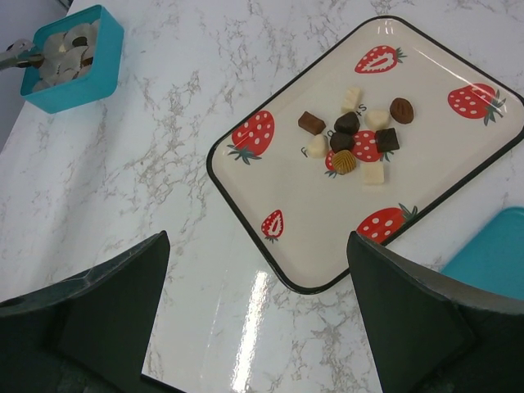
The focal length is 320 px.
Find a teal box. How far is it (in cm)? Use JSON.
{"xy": [97, 85], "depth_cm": 59.3}
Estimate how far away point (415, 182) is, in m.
0.386
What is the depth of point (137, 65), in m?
0.625
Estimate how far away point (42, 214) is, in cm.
57.9
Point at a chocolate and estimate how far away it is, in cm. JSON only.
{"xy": [308, 122], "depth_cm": 44.5}
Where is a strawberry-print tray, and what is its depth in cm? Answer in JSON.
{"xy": [299, 209], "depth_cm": 42.3}
